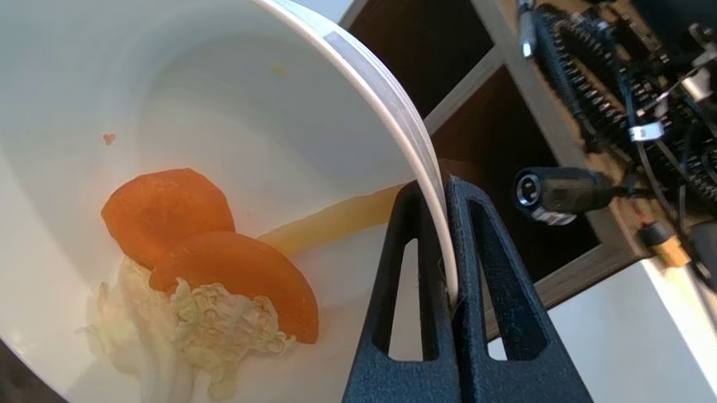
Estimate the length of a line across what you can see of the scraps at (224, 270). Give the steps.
Real span ~ 4.3 cm
Opposite edges: (170, 251), (316, 304)
Apparent span = sqrt((316 - 170)**2 + (304 - 251)**2) = 155 px
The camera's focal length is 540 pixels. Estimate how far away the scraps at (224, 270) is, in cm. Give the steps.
Distance = focal length * real span / apparent span = 540 * 4.3 / 155 = 15.0 cm
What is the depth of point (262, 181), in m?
0.149
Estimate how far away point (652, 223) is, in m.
0.333
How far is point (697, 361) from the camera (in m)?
0.311
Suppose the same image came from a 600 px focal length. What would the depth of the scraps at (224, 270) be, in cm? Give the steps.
Distance = focal length * real span / apparent span = 600 * 4.3 / 155 = 16.6 cm
